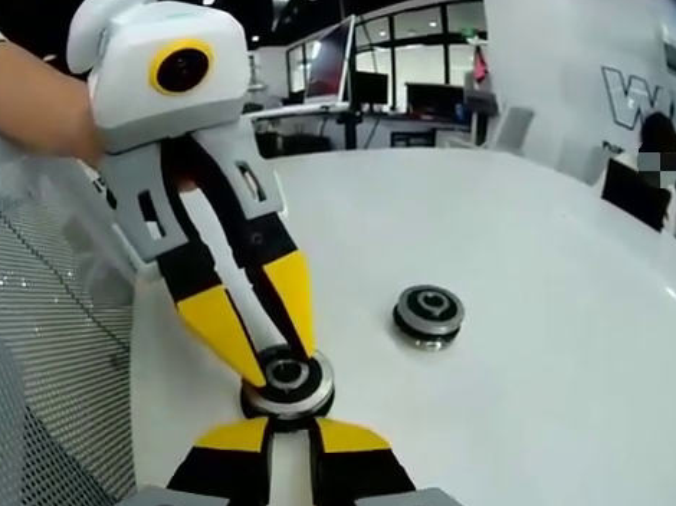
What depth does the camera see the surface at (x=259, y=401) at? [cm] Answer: Roughly 11.4 centimetres.
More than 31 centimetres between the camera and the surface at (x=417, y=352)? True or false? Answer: False.
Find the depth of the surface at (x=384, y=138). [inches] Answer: Roughly 79.0 inches.
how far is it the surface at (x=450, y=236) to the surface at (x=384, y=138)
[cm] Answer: Roughly 188.2 centimetres.
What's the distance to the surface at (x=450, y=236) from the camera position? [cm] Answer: Roughly 30.6 centimetres.
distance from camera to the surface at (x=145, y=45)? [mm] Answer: Roughly 72 millimetres.
